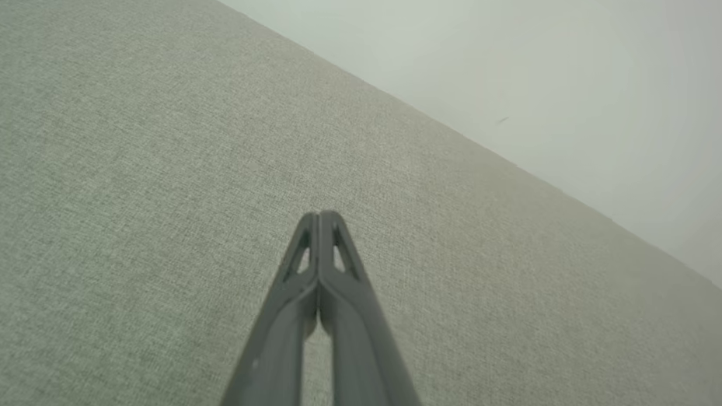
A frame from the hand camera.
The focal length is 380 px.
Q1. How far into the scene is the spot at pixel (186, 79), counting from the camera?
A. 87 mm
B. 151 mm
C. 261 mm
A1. C

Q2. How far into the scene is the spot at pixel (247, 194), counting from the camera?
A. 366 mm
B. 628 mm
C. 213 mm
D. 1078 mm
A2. C

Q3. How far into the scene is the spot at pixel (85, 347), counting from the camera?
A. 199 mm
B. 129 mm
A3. B

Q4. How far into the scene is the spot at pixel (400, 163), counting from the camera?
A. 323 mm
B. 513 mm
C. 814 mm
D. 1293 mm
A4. A

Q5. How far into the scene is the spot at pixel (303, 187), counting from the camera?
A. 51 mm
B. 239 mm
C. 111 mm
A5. B

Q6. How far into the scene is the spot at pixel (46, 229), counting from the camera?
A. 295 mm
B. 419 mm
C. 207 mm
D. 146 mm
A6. D

